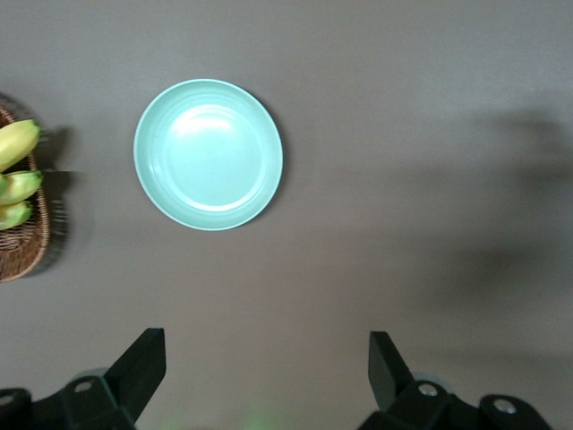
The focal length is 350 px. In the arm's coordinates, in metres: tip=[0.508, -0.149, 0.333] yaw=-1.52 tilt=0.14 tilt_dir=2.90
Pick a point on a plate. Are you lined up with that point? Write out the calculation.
Plate: at (208, 155)
Going straight down, the gripper lands at: (291, 210)
Gap right in the picture ~ -0.113 m
Gap up in the picture ~ 0.080 m
Picture right, in the arm's axes = (cos(yaw), sin(yaw)) = (cos(-1.52), sin(-1.52)) = (0.051, -0.999)
Picture up, in the arm's axes = (-sin(yaw), cos(yaw)) = (0.999, 0.051)
Move = gap right * picture right + gap up * picture up = -0.113 * (0.051, -0.999) + 0.080 * (0.999, 0.051) = (0.074, 0.117) m
New position = tip + move = (0.508, -0.149) + (0.074, 0.117) = (0.582, -0.032) m
Length of the move = sqrt(0.074**2 + 0.117**2) = 0.138 m
Lined up (within 0.02 m)? 0.138 >= 0.02, so no
